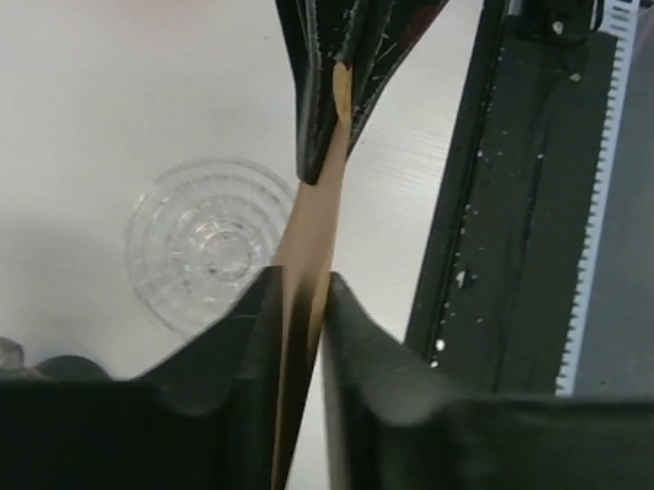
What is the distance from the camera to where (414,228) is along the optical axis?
53.9cm

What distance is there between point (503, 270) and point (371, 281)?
0.123 metres

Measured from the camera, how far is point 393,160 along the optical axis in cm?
54.4

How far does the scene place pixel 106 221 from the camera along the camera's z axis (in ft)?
1.685

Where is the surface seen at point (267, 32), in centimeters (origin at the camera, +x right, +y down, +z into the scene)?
(-5.9, -21.0, 54.7)

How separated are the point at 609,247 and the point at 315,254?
1.613 feet

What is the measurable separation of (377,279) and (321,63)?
403mm

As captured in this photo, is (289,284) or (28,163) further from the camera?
(28,163)

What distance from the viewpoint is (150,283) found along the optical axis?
31.9cm

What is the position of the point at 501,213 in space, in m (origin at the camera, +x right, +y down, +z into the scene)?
(0.164, -0.030, 0.543)

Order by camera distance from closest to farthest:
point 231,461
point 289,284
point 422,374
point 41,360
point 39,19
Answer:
point 231,461
point 422,374
point 289,284
point 41,360
point 39,19

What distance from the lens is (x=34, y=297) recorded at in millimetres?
501

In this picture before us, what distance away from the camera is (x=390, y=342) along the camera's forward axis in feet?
0.319

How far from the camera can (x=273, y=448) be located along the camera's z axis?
0.112m

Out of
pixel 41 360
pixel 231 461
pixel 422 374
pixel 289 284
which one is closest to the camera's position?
pixel 231 461

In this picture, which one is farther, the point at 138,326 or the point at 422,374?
the point at 138,326

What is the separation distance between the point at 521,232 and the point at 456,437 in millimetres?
538

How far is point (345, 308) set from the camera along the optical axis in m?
0.114

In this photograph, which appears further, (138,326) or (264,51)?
(264,51)

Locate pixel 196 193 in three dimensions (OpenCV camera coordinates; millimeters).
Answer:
(-78, -31, 336)

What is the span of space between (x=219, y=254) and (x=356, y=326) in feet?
0.834

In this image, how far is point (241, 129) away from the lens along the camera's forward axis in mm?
534

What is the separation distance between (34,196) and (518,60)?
486 millimetres
